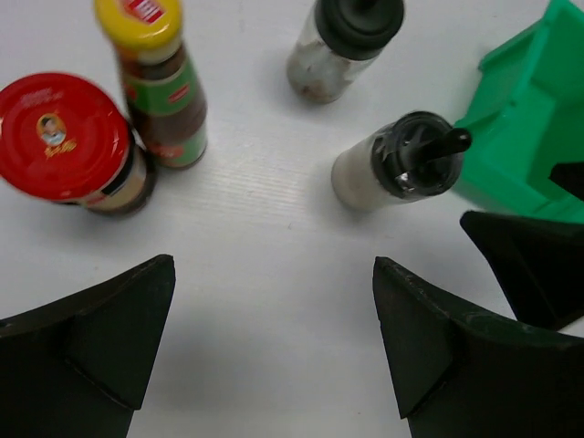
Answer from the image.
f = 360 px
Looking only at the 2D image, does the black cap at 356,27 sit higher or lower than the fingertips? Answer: higher
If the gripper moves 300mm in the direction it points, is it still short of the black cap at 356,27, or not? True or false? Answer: false
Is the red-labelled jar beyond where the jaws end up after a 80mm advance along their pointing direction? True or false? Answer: false
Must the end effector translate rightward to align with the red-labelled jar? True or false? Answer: false
